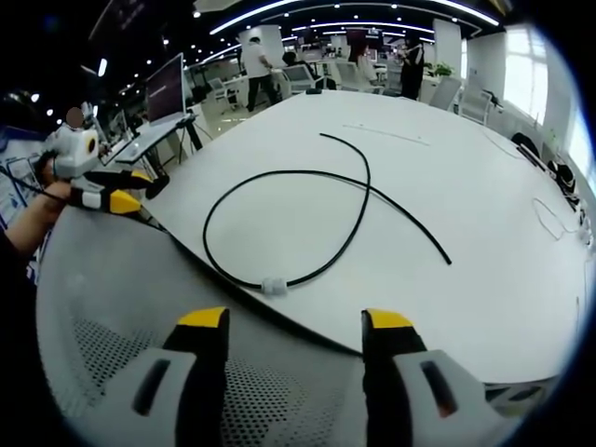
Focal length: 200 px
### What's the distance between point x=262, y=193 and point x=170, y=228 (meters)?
0.222 m

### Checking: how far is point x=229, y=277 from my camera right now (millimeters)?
274 mm

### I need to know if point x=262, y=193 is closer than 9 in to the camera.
nope

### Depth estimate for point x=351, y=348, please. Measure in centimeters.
18.9 cm

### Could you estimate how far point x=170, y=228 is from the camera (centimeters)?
37.2 cm

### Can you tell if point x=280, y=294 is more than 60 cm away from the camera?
nope

